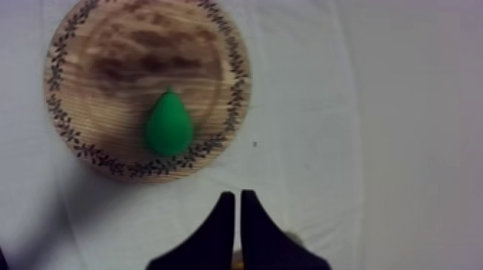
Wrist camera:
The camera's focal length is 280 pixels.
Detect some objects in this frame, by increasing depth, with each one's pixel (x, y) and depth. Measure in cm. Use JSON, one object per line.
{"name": "green pear-shaped object", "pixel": [169, 128], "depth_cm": 32.5}
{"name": "round wooden plate", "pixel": [108, 62], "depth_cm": 33.6}
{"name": "white cloth", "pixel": [297, 145], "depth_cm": 46.7}

